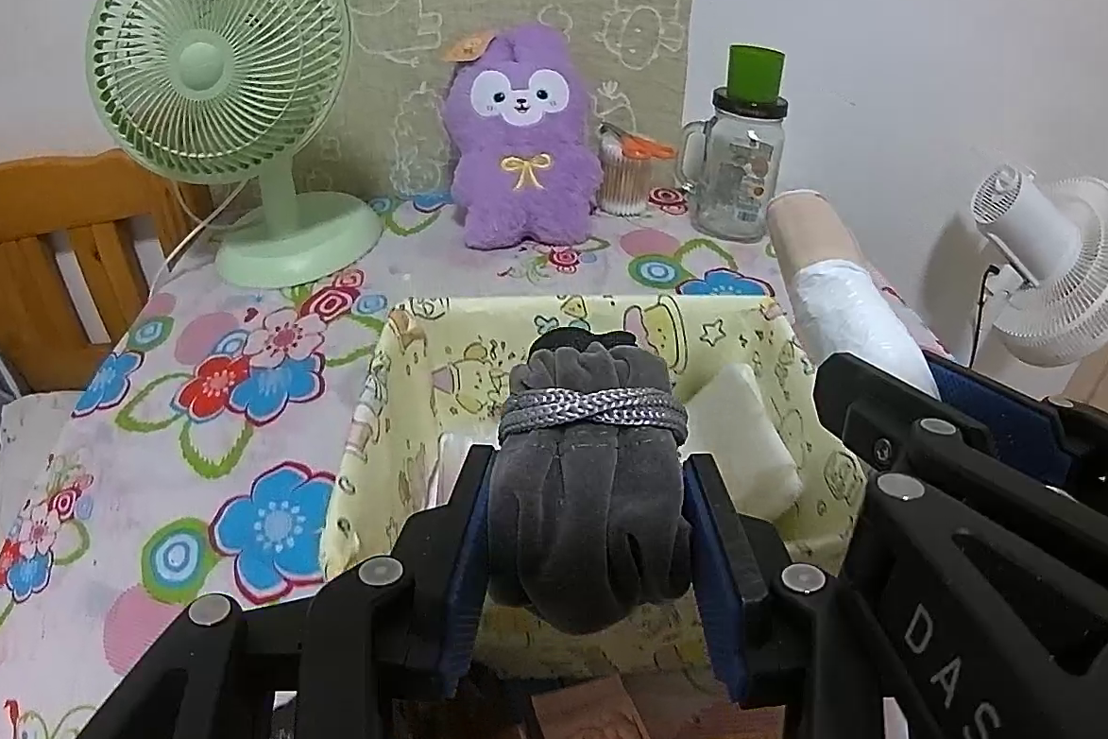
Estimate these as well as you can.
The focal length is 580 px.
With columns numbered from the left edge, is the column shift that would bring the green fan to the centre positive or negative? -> Positive.
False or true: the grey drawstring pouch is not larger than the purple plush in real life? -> True.
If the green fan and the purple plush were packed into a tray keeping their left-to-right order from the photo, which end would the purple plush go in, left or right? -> Right.
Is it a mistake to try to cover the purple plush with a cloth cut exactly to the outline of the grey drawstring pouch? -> Yes.
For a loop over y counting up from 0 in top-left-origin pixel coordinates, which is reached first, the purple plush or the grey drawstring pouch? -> The purple plush.
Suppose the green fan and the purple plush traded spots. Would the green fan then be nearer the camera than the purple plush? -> No.
